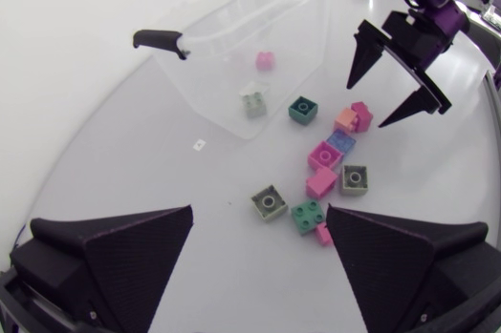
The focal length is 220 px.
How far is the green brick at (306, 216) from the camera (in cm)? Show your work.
Physical size ≈ 3.3 cm
Opposite edges: (295, 222), (322, 209)
Size in the image = √((322 - 295)² + (222 - 209)²) = 30 px
Depth = focal length · physical size / size in the image = 220 · 3.3 / 30 = 24.2 cm
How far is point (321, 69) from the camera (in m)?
0.373
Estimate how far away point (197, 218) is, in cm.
26.2
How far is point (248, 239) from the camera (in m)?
0.240
